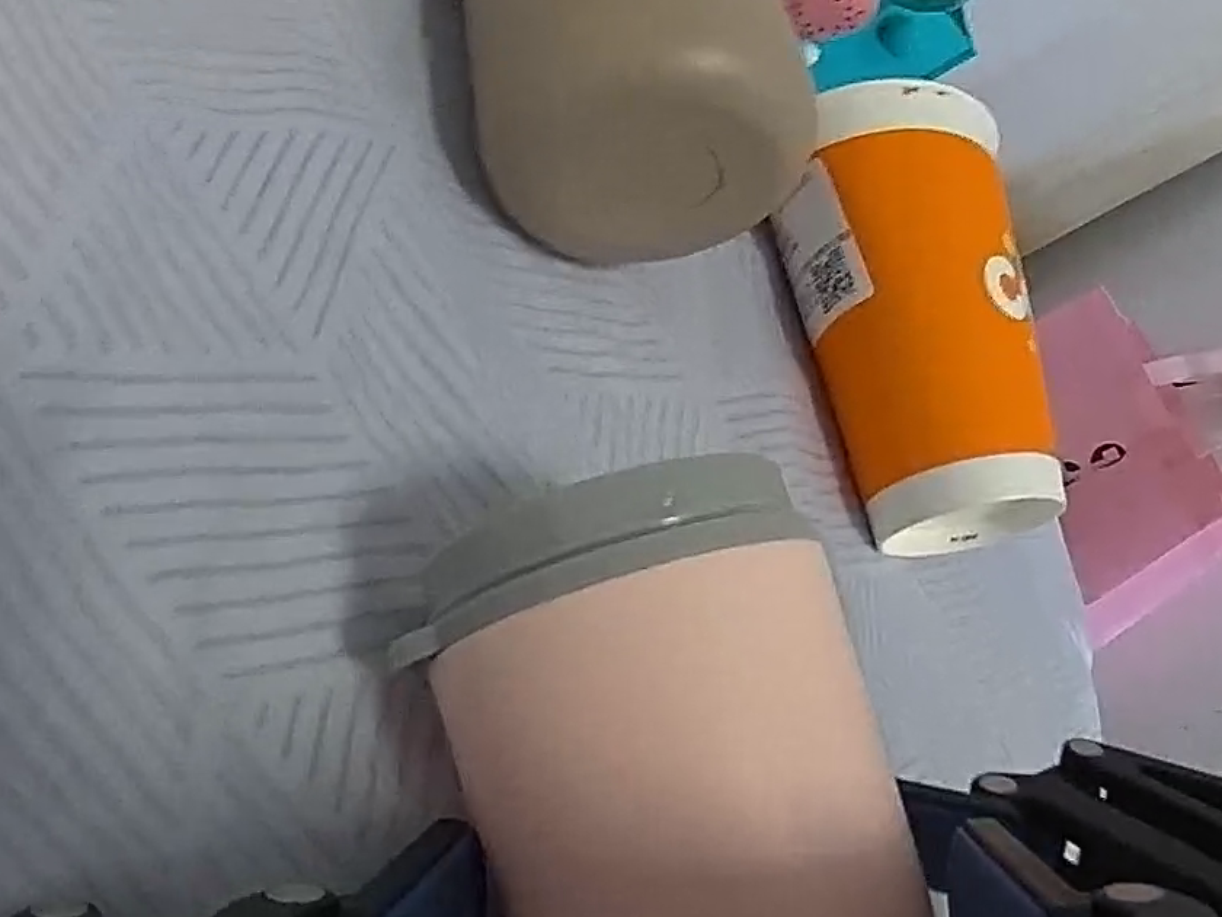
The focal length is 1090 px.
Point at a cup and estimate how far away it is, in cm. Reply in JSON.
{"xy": [899, 249], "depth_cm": 29.3}
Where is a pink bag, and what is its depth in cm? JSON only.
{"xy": [1158, 466], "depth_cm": 86.5}
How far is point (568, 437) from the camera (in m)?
0.210
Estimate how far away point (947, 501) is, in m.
0.287
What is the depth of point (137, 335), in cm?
13.7
